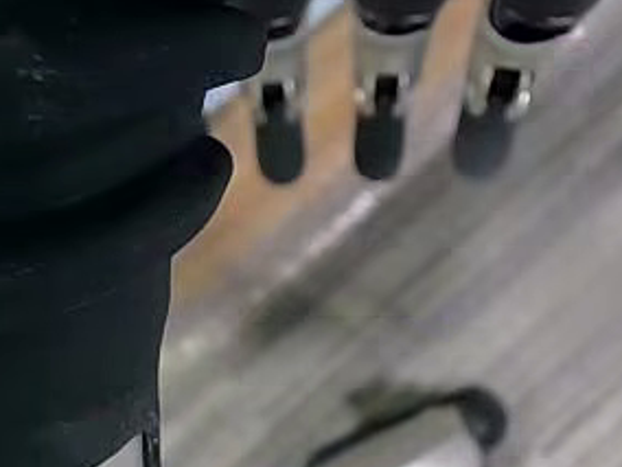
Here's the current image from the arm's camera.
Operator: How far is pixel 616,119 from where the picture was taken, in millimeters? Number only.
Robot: 605
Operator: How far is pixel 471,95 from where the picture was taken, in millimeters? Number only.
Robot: 155
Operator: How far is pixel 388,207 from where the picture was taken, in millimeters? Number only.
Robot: 622
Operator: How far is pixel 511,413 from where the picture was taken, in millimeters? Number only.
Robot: 565
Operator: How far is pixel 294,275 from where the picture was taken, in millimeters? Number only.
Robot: 623
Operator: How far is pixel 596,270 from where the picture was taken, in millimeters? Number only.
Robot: 579
